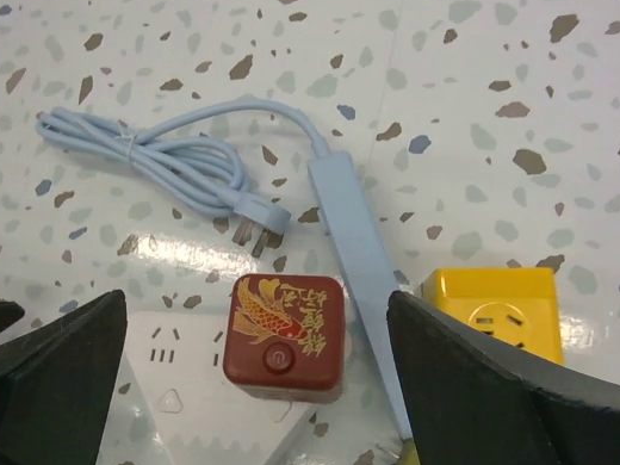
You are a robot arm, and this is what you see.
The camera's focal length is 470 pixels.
### Suppose the image is rotated 180 degrees. Which of the yellow cube adapter at [508, 304] or the white power strip at [222, 435] would end up nearer the bottom edge?
the yellow cube adapter

### If I tell you to grab whichever is farther left in the image, which do you take, the yellow cube adapter at [508, 304] or the white power strip at [222, 435]?
the white power strip

### If a strip of tape covers one side edge of the picture far enough to hide the yellow cube adapter at [508, 304] but not the white power strip at [222, 435], which edge is it on: right or left?
right

### Trimming the image upward from its lower edge, which of the yellow cube adapter at [508, 304] or the white power strip at [222, 435] is the first to be trimmed off?
the white power strip

